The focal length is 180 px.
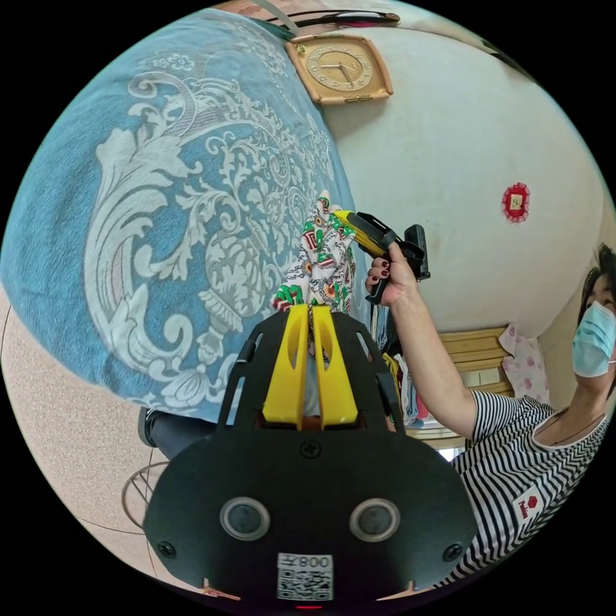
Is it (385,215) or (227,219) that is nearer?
(227,219)

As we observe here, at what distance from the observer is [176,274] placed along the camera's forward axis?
0.09 meters

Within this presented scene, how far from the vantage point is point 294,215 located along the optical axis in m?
0.26

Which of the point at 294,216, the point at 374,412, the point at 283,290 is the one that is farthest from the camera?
the point at 294,216

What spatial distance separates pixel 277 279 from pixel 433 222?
1187 mm

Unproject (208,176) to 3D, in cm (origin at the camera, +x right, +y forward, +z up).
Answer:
(-8.4, 10.9, 11.3)

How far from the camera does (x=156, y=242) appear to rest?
7.8 centimetres

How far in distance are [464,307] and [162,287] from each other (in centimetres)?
210.5

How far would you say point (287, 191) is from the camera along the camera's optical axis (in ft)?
0.80

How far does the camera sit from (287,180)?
246mm

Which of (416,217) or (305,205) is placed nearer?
(305,205)

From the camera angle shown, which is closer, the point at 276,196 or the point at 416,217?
the point at 276,196

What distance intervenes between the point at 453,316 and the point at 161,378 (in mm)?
2171

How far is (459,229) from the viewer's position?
860mm

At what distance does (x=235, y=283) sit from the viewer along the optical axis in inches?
5.57

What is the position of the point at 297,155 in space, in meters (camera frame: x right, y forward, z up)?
(-0.027, 0.282, 0.321)

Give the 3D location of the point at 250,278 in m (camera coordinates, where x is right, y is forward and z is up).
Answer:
(-0.056, 0.162, 0.034)

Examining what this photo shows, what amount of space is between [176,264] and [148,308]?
0.109 ft

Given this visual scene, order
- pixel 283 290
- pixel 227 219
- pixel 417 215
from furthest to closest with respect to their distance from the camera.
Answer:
1. pixel 417 215
2. pixel 283 290
3. pixel 227 219

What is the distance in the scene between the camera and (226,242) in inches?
5.23

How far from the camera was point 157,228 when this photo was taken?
0.08 m

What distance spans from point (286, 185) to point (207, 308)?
0.24 metres

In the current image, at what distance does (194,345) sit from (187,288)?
3.7 cm
